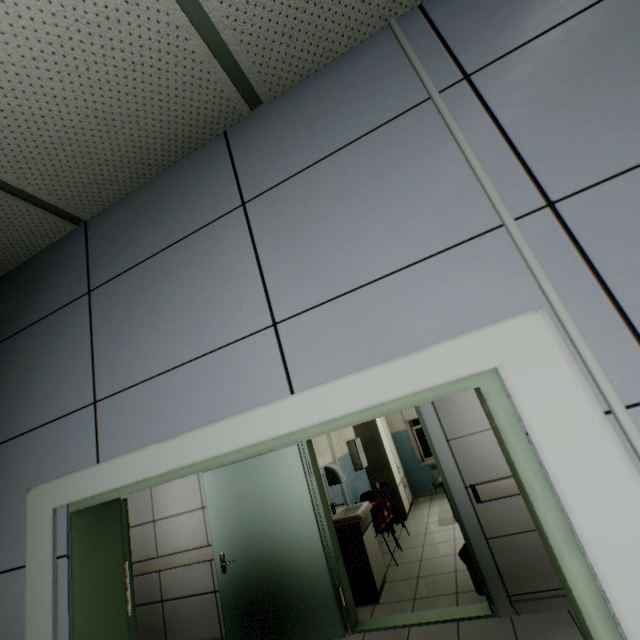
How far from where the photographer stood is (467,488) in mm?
3430

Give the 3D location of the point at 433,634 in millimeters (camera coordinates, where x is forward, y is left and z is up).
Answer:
(3129, -1110, -3075)

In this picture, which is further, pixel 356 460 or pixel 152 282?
pixel 356 460

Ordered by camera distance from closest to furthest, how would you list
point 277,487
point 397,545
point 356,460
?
point 277,487, point 397,545, point 356,460

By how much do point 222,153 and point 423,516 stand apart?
24.4 feet

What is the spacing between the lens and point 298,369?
957mm

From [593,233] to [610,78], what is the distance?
16.8 inches

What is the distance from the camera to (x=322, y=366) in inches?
36.6

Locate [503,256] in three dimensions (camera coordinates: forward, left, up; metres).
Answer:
(0.82, -0.47, 0.16)

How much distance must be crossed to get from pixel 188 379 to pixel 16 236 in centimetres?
119

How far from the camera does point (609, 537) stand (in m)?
0.62

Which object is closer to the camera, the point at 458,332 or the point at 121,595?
the point at 458,332

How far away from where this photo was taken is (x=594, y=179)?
2.56ft

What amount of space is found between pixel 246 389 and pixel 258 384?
0.05 meters

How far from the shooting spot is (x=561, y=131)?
2.73ft

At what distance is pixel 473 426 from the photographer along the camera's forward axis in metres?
3.54

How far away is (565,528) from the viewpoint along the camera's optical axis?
667 mm

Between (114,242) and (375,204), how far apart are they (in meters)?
1.16

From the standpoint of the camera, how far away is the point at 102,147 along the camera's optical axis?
122 cm

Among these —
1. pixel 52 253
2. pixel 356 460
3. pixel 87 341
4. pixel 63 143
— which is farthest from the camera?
pixel 356 460

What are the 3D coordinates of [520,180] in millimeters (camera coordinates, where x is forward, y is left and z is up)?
(843, -528, 368)

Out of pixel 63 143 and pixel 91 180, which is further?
pixel 91 180

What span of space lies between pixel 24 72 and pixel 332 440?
601 centimetres
